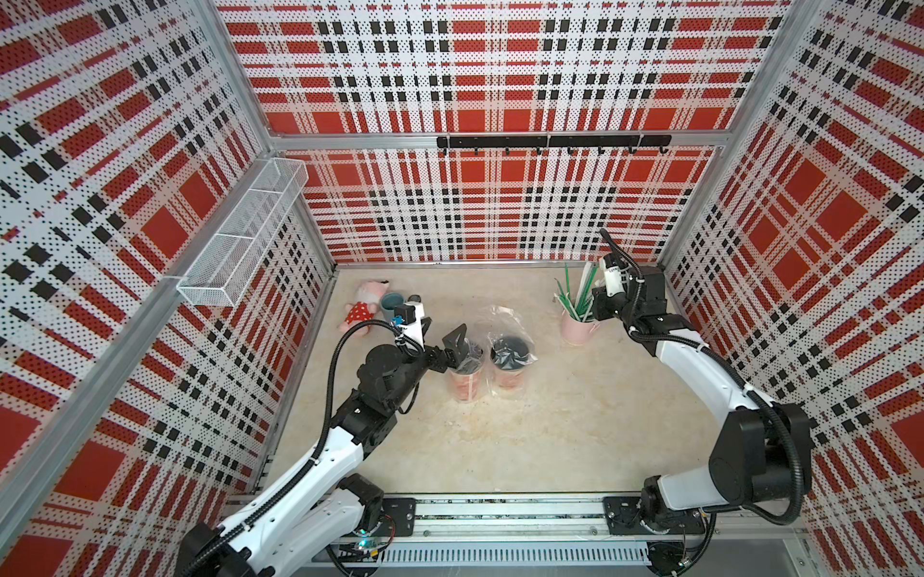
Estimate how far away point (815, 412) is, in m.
0.712
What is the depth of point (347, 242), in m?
1.204
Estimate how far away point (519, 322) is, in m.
0.789
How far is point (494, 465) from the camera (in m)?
0.817
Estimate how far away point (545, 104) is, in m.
0.860
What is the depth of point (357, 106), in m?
0.861
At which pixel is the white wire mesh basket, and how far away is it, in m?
(242, 232), 0.775 m
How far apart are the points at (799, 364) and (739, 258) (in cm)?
29.6
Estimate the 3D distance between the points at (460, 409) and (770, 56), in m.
1.076
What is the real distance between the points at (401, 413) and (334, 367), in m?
0.153
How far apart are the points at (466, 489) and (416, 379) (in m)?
0.338
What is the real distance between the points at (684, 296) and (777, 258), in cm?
38.7
